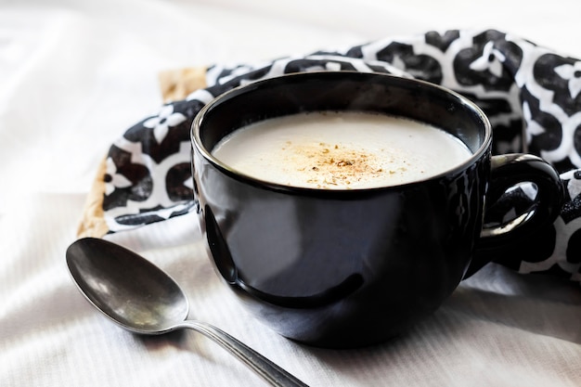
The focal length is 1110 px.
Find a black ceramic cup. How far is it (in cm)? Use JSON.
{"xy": [355, 230], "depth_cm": 38.0}
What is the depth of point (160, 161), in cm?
53.2
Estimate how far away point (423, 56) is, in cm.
54.5
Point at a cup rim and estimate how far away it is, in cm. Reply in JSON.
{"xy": [335, 190], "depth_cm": 37.2}
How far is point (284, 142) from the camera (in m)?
0.463
